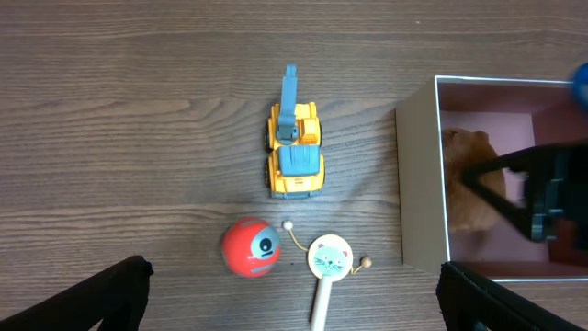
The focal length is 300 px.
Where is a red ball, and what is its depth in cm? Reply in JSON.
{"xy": [250, 248], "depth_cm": 27.7}
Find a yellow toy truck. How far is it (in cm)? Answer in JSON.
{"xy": [294, 151], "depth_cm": 28.4}
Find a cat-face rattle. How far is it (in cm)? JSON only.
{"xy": [328, 262], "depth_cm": 32.8}
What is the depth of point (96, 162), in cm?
33.2
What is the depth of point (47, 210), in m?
0.319
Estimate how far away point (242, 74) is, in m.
0.364
